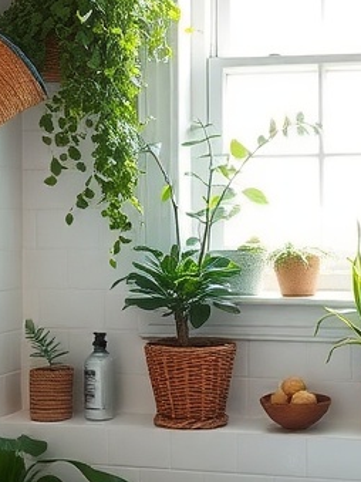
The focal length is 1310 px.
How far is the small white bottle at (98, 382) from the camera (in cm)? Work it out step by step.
Opposite edges: (98, 332), (98, 421)
Actual size ~ 25.8 cm
Size in pixels = 421 - 332 = 89 px
Depth = focal length * actual size / size in pixels = 1310 * 25.8 / 89 = 379.8 cm
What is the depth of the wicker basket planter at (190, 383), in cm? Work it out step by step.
Opposite edges: (144, 355), (236, 355)
Actual size ~ 25.5 cm
Size in pixels = 236 - 144 = 92 px
Depth = focal length * actual size / size in pixels = 1310 * 25.5 / 92 = 363.1 cm
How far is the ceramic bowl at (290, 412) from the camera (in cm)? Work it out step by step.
Opposite edges: (260, 404), (331, 404)
Actual size ~ 19.3 cm
Size in pixels = 331 - 260 = 71 px
Depth = focal length * actual size / size in pixels = 1310 * 19.3 / 71 = 356.1 cm
